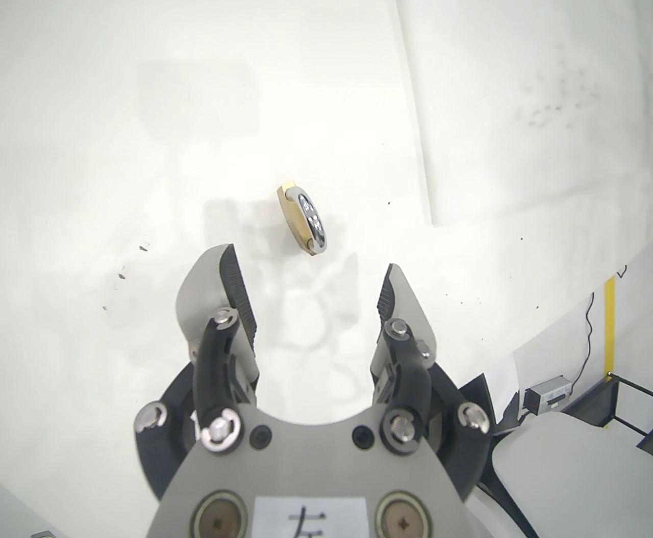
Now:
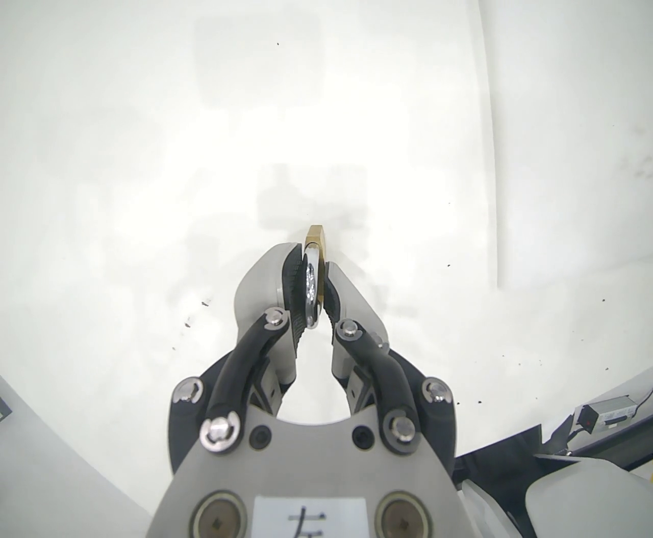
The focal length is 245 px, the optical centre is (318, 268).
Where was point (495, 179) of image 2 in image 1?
[418, 122]
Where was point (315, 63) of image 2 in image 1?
[258, 10]
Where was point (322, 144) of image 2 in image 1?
[266, 80]
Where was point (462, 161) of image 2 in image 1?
[390, 105]
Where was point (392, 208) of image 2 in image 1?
[334, 144]
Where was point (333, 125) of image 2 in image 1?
[276, 63]
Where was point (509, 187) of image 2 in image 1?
[430, 130]
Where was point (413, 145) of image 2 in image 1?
[348, 88]
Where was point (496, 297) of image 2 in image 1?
[432, 234]
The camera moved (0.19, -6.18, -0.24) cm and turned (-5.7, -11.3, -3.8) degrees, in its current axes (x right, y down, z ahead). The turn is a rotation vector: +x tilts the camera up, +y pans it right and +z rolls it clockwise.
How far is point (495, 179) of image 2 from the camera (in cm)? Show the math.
Match in image 1: (418, 122)
Lens distortion: too large to triangulate
Depth ≈ 14.9 cm
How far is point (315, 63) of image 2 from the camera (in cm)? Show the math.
Match in image 1: (258, 10)
Lens distortion: too large to triangulate
Depth ≈ 12.8 cm
